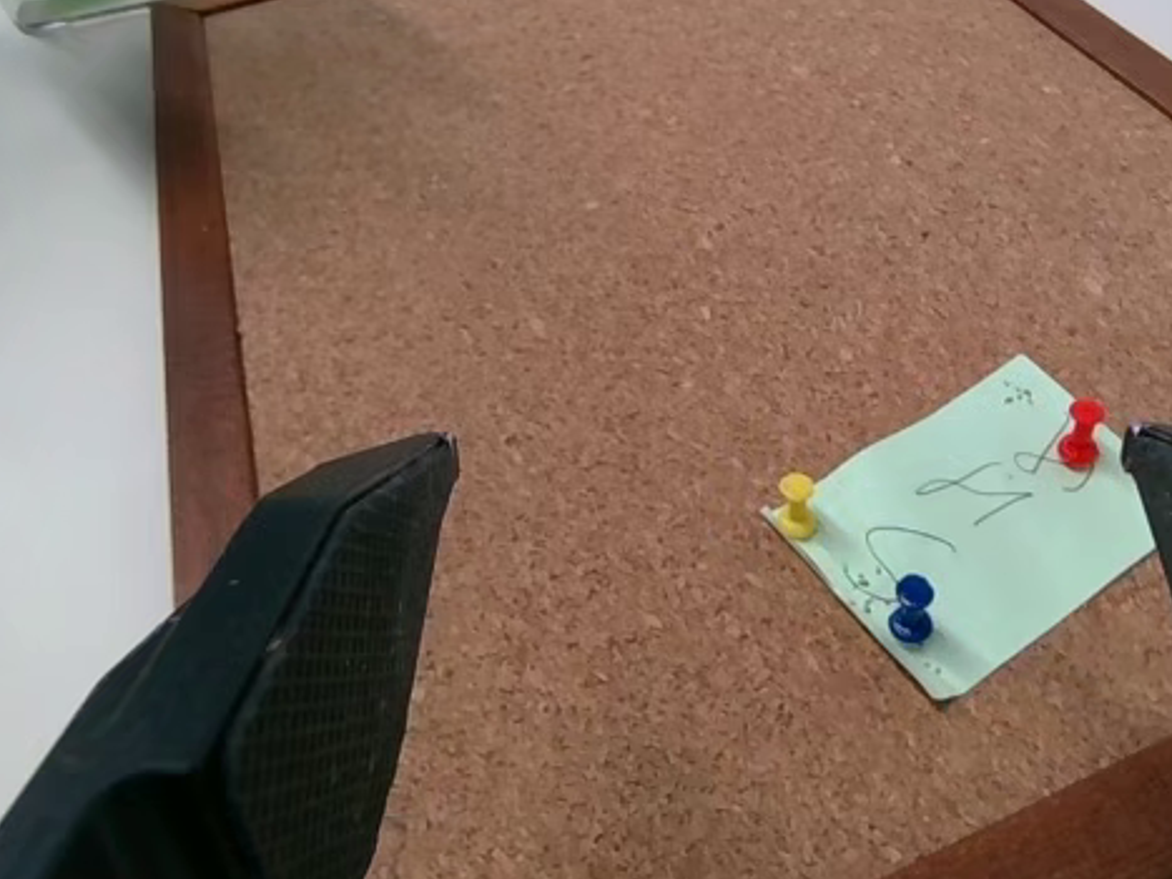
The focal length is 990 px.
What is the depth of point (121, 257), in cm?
27.8
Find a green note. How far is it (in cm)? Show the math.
Location: (985, 523)
Opposite edges: (906, 427), (1056, 625)
Span in the image = √((1056 - 906)² + (625 - 427)²) = 248 px
Real span ≈ 5.0 cm
Depth = focal length · real span / span in the image = 990 · 5.0 / 248 = 20.0 cm
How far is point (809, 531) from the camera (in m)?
0.193
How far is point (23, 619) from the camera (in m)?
0.202
